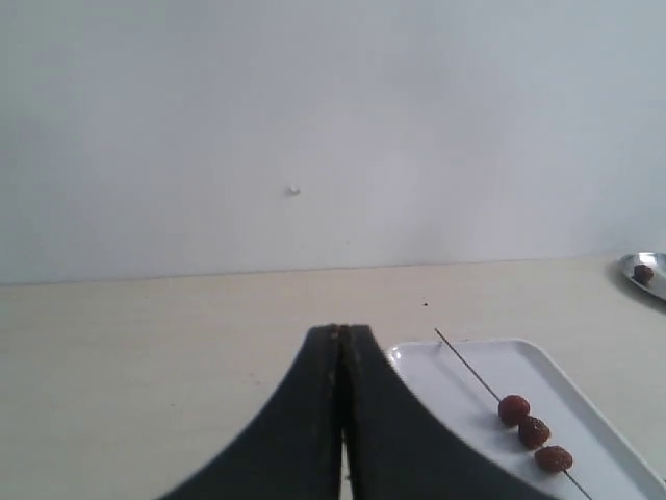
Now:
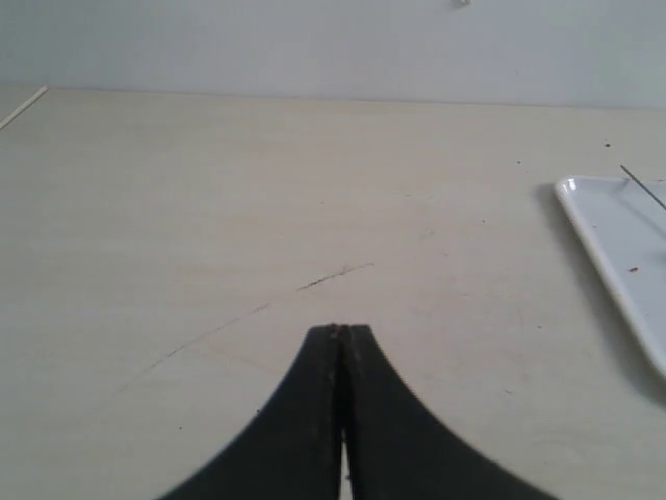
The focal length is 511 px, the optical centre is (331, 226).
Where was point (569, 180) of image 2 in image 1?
[394, 349]
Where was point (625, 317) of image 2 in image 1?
hidden
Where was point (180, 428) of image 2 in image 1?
out of view
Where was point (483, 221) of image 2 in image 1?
hidden
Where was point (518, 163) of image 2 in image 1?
hidden
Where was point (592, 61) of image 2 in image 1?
[402, 228]
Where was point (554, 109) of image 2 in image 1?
[379, 269]
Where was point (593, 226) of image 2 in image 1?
hidden
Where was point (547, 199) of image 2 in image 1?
hidden
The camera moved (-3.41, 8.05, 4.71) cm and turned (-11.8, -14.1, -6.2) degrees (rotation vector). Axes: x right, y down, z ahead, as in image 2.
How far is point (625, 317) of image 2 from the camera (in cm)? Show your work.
In image 1: hidden, so can't triangulate
Estimated depth ≈ 37.3 cm
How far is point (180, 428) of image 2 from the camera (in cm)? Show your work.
In image 1: out of view, so can't triangulate
Estimated depth ≈ 29.0 cm
